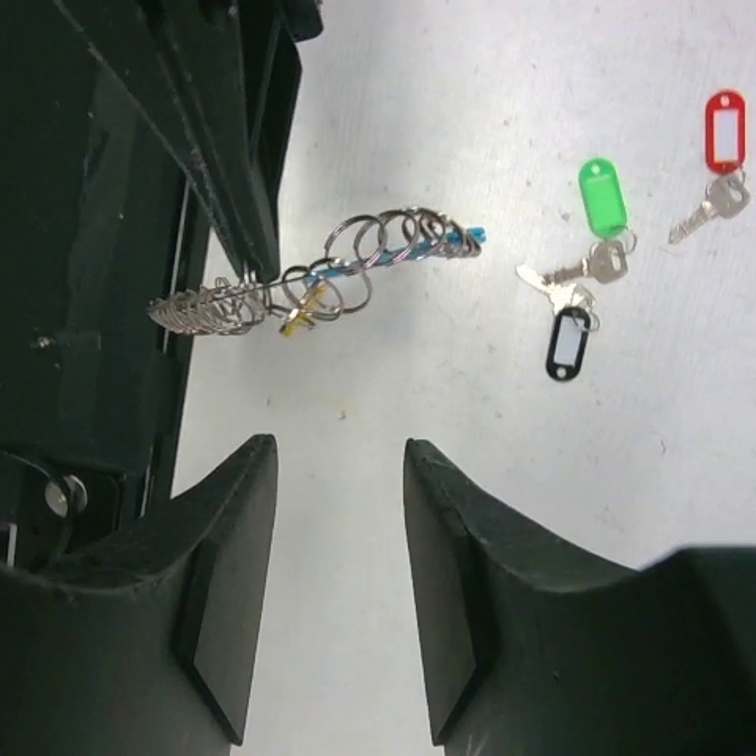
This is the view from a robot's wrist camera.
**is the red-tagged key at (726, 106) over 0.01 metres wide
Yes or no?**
yes

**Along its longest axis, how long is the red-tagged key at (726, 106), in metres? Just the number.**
0.048

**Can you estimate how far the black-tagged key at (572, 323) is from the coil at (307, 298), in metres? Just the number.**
0.237

